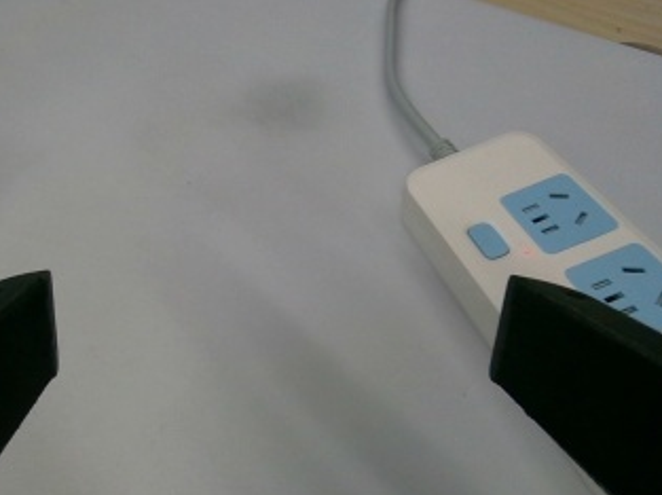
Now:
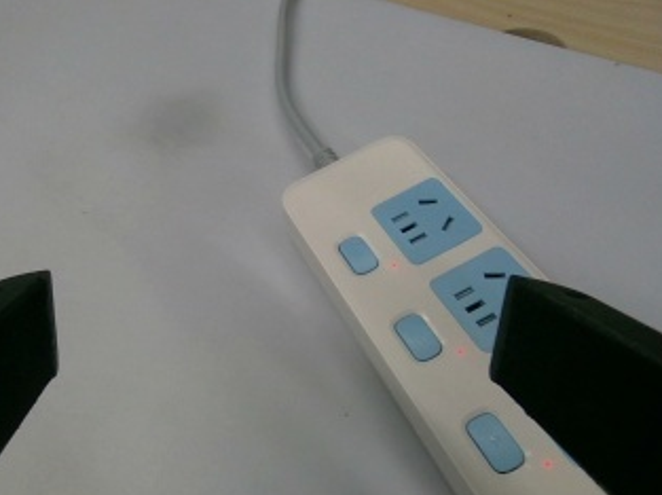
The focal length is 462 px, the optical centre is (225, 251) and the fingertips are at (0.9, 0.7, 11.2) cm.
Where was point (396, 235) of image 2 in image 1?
[527, 225]
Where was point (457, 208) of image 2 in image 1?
[590, 204]
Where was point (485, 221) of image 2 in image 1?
[621, 218]
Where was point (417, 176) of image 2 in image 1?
[547, 171]
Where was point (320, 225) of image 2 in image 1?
[447, 210]
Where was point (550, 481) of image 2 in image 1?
out of view
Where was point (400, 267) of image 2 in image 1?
[533, 255]
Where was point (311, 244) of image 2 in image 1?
[439, 227]
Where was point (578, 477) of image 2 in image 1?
out of view
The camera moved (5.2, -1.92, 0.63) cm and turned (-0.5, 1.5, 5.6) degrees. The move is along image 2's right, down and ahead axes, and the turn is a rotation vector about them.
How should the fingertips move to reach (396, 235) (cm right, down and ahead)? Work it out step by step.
In image 1: (527, 225)
Lens distortion: small
Corrected for the turn = (527, 225) rotated by (0.5, -1.5, -5.6) degrees = (506, 193)
Shift in x = 506 - 396 = 110 px
Pixels from centre = 506 - 225 = 281 px
Depth = (focal length · move right - pixels from centre · move ahead) / shift = (462 · 5.2 - 281 · 0.63) / 110 = (2402.4 - 177.03) / 110 = 2225.37 / 110 = 20.2 cm
Right of the camera = (x - centre x) · depth / focal length = (396 - 225) · 20.2 / 462 = 7.5 cm
Down from the camera = (y - centre y) · depth / focal length = (235 - 251) · 20.2 / 462 = -0.7 cm
Offset = (right, down, depth) - fingertips = (7.5, -0.7, 20.2) - (0.9, 0.7, 11.2) = (6.6, -1.4, 9.0) cm
Between the fingers? no
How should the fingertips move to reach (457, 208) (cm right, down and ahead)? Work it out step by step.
In image 1: (590, 204)
Lens distortion: small
Corrected for the turn = (590, 204) rotated by (0.5, -1.5, -5.6) degrees = (565, 167)
Shift in x = 565 - 457 = 108 px
Pixels from centre = 565 - 225 = 340 px
Depth = (focal length · move right - pixels from centre · move ahead) / shift = (462 · 5.2 - 340 · 0.63) / 108 = (2402.4 - 214.2) / 108 = 2188.2 / 108 = 20.3 cm
Right of the camera = (x - centre x) · depth / focal length = (457 - 225) · 20.3 / 462 = 10.2 cm
Down from the camera = (y - centre y) · depth / focal length = (208 - 251) · 20.3 / 462 = -1.9 cm
Offset = (right, down, depth) - fingertips = (10.2, -1.9, 20.3) - (0.9, 0.7, 11.2) = (9.3, -2.6, 9.1) cm
Between the fingers? no
